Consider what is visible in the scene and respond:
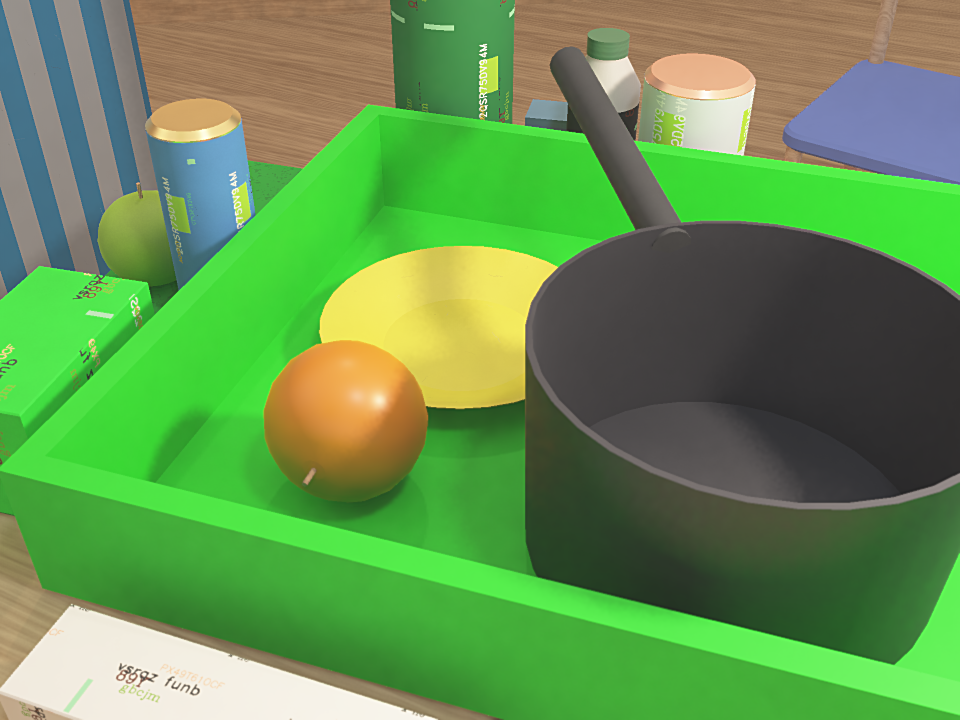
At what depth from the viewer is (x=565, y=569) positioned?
1.449ft

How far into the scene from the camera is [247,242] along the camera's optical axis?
587mm

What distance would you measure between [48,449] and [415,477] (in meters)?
0.179

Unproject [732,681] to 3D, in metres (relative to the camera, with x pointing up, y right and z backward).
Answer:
(-0.114, 0.090, -0.369)

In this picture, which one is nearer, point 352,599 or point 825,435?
point 352,599

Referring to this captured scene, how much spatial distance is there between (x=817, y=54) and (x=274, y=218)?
3021mm

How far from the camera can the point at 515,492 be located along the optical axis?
529 millimetres

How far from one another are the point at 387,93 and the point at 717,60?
239.5 cm

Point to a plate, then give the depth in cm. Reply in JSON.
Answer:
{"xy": [445, 319], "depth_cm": 64.6}

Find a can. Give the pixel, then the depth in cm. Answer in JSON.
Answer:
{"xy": [200, 179], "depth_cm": 58.0}

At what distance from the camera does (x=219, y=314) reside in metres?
0.566

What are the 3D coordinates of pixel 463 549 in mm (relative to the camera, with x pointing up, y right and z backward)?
(-91, -8, -498)

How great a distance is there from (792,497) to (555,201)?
293 mm

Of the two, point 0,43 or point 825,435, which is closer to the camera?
point 825,435

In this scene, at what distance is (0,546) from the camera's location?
50.6cm

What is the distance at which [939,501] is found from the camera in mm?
366

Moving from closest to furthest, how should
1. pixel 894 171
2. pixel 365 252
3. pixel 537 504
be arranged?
pixel 537 504 < pixel 365 252 < pixel 894 171

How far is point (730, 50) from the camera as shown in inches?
129.01

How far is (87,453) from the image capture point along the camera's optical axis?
1.553ft
